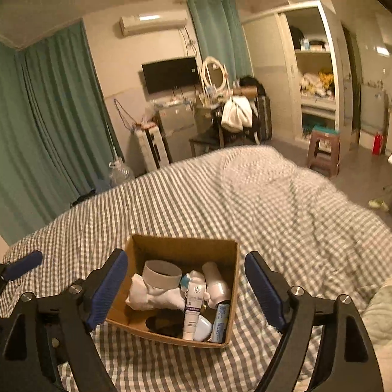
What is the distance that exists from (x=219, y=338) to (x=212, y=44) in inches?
121.00

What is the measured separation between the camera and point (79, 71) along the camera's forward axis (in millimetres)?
1609

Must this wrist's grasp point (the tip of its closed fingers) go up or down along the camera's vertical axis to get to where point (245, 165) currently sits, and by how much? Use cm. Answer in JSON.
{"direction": "up", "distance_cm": 17.1}

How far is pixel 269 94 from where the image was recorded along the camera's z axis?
95.03 inches

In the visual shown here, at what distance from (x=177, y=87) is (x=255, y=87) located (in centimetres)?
109.4

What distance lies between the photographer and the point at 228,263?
0.360 meters

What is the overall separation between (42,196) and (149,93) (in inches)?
69.25

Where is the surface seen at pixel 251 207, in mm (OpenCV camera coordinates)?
(167, 32, 541)

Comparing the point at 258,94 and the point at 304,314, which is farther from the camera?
the point at 258,94

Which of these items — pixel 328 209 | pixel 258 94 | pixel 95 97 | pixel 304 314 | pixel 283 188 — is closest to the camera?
pixel 304 314

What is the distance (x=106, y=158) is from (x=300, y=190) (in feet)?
7.773

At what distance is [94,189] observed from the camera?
2309 millimetres

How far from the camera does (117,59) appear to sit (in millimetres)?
1736

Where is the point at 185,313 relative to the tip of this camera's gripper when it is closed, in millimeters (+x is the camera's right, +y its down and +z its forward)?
(-10, 165, 152)

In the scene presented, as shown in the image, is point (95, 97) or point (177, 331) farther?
point (95, 97)

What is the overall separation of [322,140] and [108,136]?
8.503 feet

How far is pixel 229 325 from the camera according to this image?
0.688 feet

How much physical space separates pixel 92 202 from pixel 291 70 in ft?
8.891

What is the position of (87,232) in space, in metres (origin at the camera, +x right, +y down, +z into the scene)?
(-0.372, 0.124, 0.549)

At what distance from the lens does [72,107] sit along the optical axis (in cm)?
178.0

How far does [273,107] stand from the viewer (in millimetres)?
2485

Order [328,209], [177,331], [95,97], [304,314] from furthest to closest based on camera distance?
[95,97]
[328,209]
[177,331]
[304,314]

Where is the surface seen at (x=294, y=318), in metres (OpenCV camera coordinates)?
(0.046, 0.055, 0.062)

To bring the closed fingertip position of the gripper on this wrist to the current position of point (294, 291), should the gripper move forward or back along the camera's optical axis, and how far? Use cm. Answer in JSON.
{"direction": "back", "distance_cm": 5.0}

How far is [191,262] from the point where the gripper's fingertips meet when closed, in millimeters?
270

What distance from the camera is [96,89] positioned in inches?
71.82

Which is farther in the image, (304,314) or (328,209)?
(328,209)
